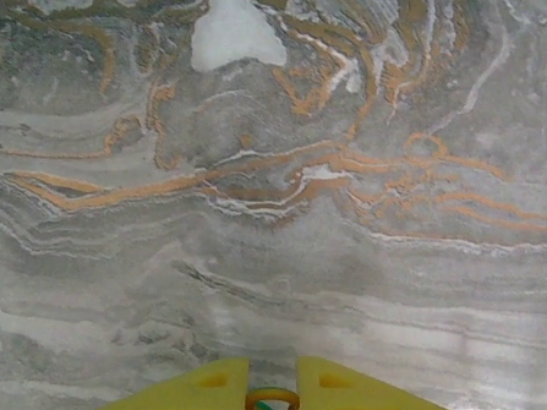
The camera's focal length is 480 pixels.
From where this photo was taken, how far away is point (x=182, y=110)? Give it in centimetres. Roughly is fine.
11

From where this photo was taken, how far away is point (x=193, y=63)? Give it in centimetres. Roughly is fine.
11

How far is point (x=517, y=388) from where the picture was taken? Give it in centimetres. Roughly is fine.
12

